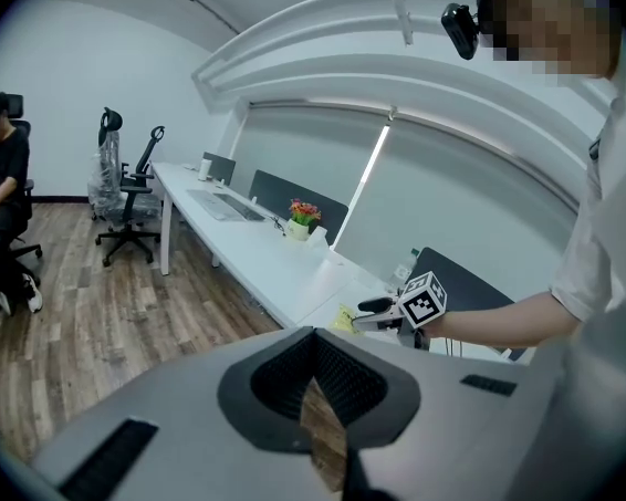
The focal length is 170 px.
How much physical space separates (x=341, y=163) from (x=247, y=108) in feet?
5.292

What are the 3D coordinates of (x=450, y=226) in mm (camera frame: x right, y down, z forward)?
(804, -140, 808)

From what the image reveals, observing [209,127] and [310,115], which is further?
[209,127]

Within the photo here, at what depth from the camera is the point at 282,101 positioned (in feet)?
4.492

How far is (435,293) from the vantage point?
0.258 meters

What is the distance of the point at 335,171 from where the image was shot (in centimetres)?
116.7

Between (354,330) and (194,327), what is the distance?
1048 mm

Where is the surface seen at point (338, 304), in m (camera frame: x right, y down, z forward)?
(0.074, 0.154, 0.459)

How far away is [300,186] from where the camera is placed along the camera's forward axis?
3.142 ft

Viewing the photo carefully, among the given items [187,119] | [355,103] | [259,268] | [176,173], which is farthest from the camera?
[187,119]

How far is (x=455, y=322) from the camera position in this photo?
24.3 cm

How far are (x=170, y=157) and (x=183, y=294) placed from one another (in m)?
2.100

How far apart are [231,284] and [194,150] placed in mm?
2186

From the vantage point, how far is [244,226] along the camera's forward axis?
714 millimetres

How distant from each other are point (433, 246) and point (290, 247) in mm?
830

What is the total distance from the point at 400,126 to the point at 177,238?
93.55 inches

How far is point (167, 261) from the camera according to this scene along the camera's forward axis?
108.1 cm

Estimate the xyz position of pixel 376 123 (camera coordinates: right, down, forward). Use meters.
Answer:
(0.453, -0.907, 0.974)

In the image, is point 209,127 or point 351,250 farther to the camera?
point 209,127

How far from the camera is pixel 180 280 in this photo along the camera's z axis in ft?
3.798

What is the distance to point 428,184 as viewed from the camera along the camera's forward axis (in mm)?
853

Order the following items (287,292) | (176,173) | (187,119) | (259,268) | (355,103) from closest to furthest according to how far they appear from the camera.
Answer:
(287,292) < (259,268) < (355,103) < (176,173) < (187,119)

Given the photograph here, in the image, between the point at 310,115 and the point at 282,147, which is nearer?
the point at 310,115
